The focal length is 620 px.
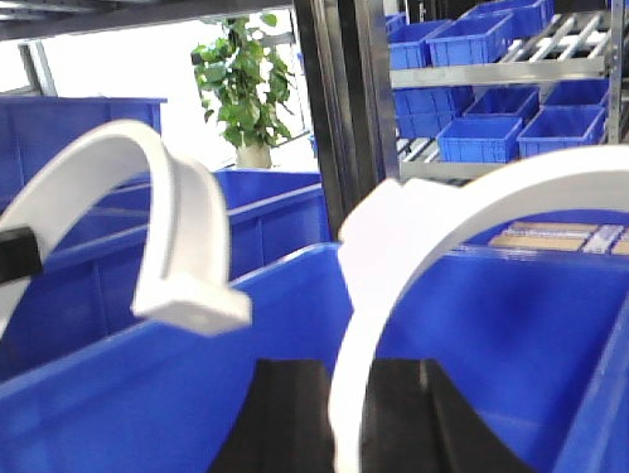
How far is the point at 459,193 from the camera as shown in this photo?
11.1 centimetres

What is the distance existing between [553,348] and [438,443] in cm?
46.5

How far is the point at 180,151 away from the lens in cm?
21.9

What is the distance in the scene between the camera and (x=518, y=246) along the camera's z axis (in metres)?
0.792

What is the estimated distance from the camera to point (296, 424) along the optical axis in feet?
0.312

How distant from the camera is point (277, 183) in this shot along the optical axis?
45.15 inches

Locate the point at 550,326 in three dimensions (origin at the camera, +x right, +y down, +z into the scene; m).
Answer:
(0.199, 0.075, 0.516)

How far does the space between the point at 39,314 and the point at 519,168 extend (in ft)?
1.917

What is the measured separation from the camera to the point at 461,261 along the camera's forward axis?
0.561 metres

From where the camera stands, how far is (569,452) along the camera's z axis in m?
0.252

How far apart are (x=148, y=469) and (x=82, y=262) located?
26.8 centimetres

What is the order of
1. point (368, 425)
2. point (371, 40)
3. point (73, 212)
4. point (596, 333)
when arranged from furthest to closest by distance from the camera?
point (371, 40) → point (596, 333) → point (73, 212) → point (368, 425)

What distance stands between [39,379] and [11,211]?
0.548 ft

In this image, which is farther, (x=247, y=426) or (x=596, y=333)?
(x=596, y=333)

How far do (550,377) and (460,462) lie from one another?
0.479 metres

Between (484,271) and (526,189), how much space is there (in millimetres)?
458

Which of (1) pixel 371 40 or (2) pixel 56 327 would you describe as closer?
(2) pixel 56 327

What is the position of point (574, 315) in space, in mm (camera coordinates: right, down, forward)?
(213, 65, 501)

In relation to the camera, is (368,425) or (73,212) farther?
(73,212)

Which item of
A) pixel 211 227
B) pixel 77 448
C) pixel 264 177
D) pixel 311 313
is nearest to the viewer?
pixel 211 227

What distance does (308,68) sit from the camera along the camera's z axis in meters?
0.881

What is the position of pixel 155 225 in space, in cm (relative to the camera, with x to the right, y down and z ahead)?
(-4.6, -0.3, 18.3)

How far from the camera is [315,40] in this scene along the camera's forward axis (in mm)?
880
